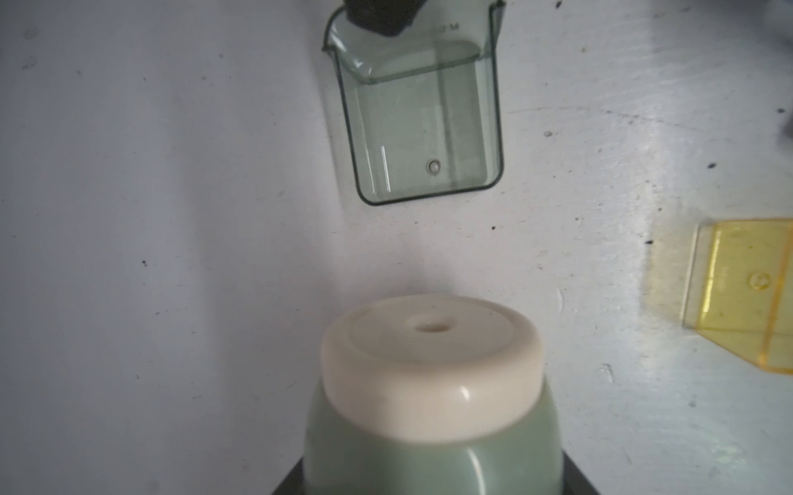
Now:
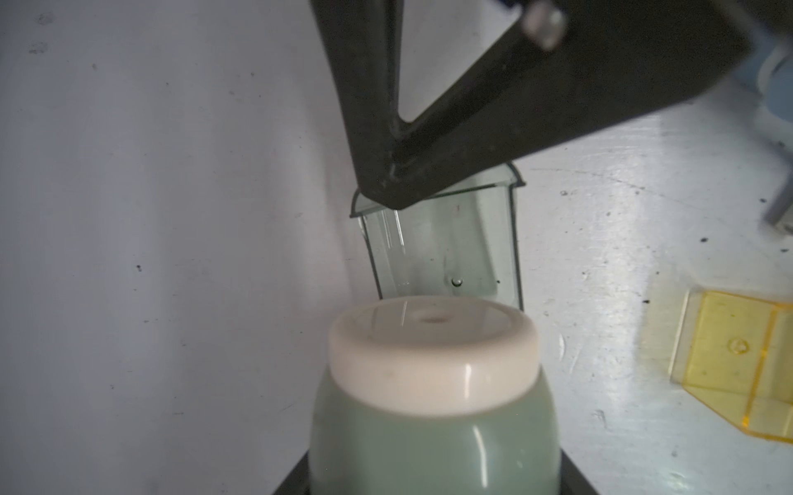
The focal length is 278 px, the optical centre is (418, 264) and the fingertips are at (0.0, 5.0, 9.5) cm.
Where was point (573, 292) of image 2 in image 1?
[567, 241]
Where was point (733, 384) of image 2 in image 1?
[755, 323]
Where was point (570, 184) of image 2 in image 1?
[554, 123]
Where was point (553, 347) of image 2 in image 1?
[550, 302]
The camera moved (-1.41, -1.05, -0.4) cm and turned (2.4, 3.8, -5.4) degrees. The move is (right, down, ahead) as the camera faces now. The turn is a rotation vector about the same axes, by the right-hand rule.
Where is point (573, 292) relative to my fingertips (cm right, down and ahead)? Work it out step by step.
In image 1: (567, 241)
Lens distortion: small
Corrected for the turn = (567, 241) rotated by (-2.4, -3.8, 5.4) degrees = (545, 266)
Disparity in x = 545 - 573 = -28 px
Pixels from centre = 545 - 418 = 127 px
Depth = (focal length * move right - pixels from centre * move ahead) / disparity = (278 * (-1.41) - 127 * (-0.4)) / (-28) = (-391.98 - (-50.8)) / (-28) = -341.18 / (-28) = 12.2 cm
Right of the camera: about 6.7 cm
Down from the camera: about 1.1 cm
Offset = (right, down, depth) - fingertips = (6.7, 1.1, 12.2) - (0.0, 5.0, 9.5) = (6.7, -3.9, 2.7) cm
Between the fingers? no
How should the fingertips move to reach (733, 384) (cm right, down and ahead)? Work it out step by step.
In image 1: (755, 323)
Lens distortion: small, but non-square pixels can throw off triangulation
Depth: about 11.9 cm
Right of the camera: about 13.5 cm
Down from the camera: about 4.8 cm
Offset = (right, down, depth) - fingertips = (13.5, 4.8, 11.9) - (0.0, 5.0, 9.5) = (13.5, -0.2, 2.4) cm
Between the fingers? no
